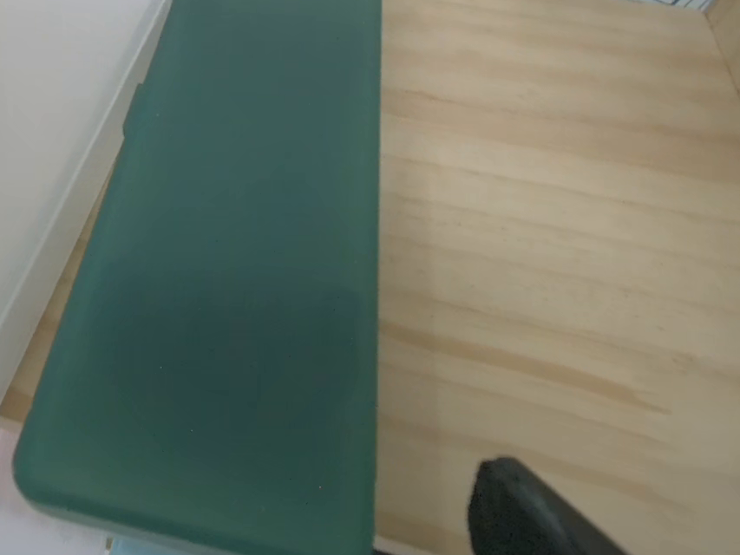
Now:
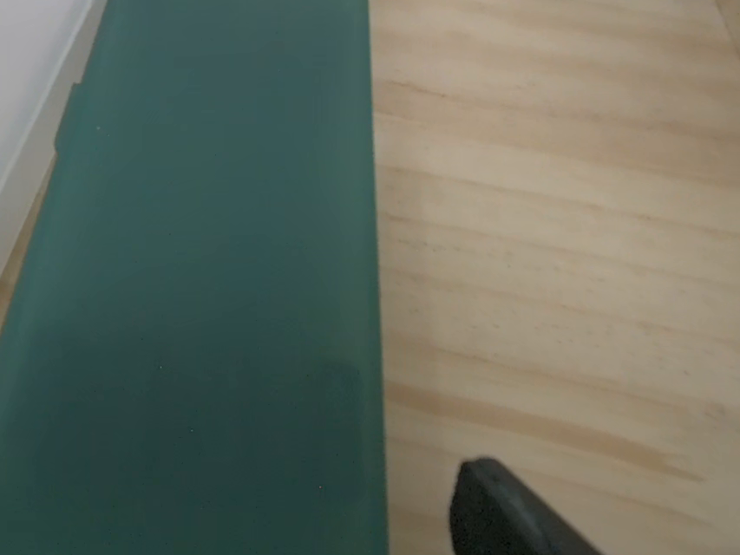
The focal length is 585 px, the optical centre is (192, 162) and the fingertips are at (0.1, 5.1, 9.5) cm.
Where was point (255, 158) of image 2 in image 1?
[284, 136]
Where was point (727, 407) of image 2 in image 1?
[695, 356]
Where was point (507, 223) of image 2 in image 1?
[504, 204]
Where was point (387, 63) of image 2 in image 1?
[401, 75]
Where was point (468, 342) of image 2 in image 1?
[464, 296]
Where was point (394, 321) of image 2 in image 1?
[397, 277]
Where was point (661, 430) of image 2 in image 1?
[633, 372]
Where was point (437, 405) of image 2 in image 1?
[433, 343]
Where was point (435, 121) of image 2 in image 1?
[443, 122]
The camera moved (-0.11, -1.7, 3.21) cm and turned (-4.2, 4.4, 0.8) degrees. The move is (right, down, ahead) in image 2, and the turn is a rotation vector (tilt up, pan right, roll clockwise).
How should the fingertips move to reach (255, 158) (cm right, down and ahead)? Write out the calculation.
In image 1: (284, 136)
Lens distortion: small
Without the rotation = (284, 136) rotated by (4.2, -4.4, -0.8) degrees = (238, 92)
Shift in y = 92 - 158 = -66 px
Pixels from centre = 92 - 162 = -70 px
Depth = (focal length * move down - pixels from centre * move ahead) / shift = (585 * (-1.7) - (-70) * 3.21) / (-66) = (-994.5 - (-224.7)) / (-66) = -769.8 / (-66) = 11.7 cm
Right of the camera = (x - centre x) * depth / focal length = (255 - 192) * 11.7 / 585 = 1.3 cm
Down from the camera = (y - centre y) * depth / focal length = (158 - 162) * 11.7 / 585 = -0.1 cm
From the fingertips = (right, down, depth) - fingertips = (1.3, -0.1, 11.7) - (0.1, 5.1, 9.5) = (1.2, -5.2, 2.2) cm
Between the fingers? no
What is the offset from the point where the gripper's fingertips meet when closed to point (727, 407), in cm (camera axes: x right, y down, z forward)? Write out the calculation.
In image 1: (695, 356)
Lens distortion: small
Without the rotation = (695, 356) rotated by (4.2, -4.4, -0.8) degrees = (615, 293)
Shift in y = 293 - 407 = -114 px
Pixels from centre = 293 - 162 = 131 px
Depth = (focal length * move down - pixels from centre * move ahead) / shift = (585 * (-1.7) - 131 * 3.21) / (-114) = (-994.5 - 420.51) / (-114) = -1415.01 / (-114) = 12.4 cm
Right of the camera ~ 11.4 cm
Down from the camera ~ 4.9 cm
From the fingertips = (right, down, depth) - fingertips = (11.4, 4.9, 12.4) - (0.1, 5.1, 9.5) = (11.3, -0.2, 2.9) cm
Between the fingers? no
